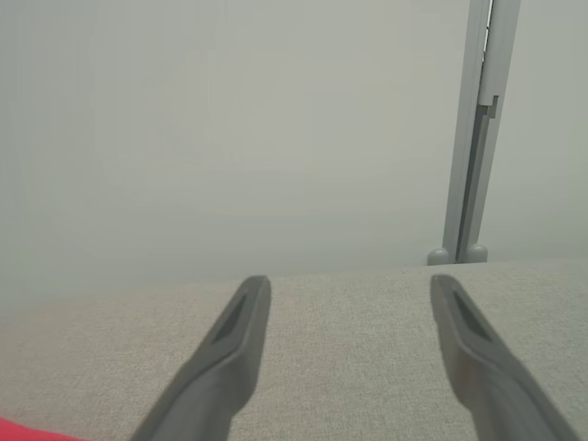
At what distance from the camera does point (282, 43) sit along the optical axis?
1.917ft

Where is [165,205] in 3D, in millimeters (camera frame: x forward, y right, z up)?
(684, -201, 22)

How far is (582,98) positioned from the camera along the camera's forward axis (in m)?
0.596

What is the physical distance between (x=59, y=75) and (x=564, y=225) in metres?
0.844

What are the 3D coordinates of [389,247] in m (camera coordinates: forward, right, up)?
(0.708, 0.171, -0.047)

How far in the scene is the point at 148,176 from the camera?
66.6 cm

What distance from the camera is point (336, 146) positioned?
638 millimetres

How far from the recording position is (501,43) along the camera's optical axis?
1.899 ft

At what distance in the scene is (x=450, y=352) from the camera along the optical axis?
8.3cm

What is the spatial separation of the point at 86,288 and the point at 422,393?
2.186 feet

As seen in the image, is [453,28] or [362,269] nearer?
[453,28]

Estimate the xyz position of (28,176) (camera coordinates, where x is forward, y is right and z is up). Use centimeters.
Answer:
(66.9, -39.4, 6.4)

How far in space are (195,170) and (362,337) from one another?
1.441 feet

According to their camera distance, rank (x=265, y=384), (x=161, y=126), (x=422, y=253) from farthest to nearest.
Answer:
(x=422, y=253)
(x=161, y=126)
(x=265, y=384)

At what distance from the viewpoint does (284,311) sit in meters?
0.358

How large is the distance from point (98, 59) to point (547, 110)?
665 mm

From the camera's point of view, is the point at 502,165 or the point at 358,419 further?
the point at 502,165

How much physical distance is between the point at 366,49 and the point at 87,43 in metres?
0.374

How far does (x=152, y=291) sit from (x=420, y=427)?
0.301 meters

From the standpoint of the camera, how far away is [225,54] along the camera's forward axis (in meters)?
0.592

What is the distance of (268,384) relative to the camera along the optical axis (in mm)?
271

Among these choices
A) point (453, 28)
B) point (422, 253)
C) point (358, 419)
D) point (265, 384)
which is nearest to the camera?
point (358, 419)
